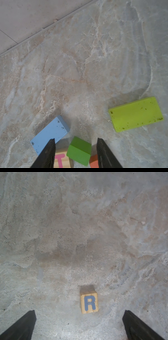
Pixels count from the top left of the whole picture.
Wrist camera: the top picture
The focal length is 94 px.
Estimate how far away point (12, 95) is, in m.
0.19
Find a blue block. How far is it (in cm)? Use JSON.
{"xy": [50, 134], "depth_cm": 14.7}
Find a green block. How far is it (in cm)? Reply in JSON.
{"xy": [79, 150], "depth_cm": 12.2}
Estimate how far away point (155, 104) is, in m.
0.12
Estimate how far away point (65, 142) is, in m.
0.16
